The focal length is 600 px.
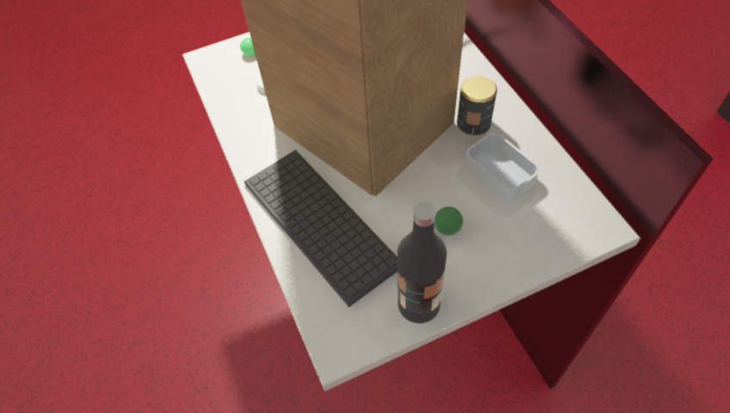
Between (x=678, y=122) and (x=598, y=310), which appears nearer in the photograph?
(x=598, y=310)

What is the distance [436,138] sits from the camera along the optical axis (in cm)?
128.1

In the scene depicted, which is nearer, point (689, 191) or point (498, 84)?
point (689, 191)

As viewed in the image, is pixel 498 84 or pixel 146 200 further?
pixel 146 200

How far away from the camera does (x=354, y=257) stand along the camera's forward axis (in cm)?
111.3

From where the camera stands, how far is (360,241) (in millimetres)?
1128

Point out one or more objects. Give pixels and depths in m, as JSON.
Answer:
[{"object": "ball", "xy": [448, 220], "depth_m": 1.104}, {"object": "can", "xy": [476, 105], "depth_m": 1.200}, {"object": "bottle", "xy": [421, 268], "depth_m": 0.888}, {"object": "keyboard", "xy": [324, 227], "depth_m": 1.149}]

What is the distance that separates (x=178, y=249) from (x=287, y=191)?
1200 mm

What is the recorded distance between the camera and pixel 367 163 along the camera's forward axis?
1127 mm

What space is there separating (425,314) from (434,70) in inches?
17.35

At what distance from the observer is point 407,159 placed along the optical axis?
4.013 ft

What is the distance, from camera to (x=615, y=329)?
1992mm

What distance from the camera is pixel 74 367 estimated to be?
2012mm

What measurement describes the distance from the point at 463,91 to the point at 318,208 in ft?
1.229

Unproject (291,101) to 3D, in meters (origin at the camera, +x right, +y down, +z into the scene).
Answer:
(-0.145, -0.208, 1.177)

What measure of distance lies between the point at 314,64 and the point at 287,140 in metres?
0.311

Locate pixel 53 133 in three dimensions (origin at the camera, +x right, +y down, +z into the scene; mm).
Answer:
(-1364, -319, 2617)

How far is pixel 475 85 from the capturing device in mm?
1211
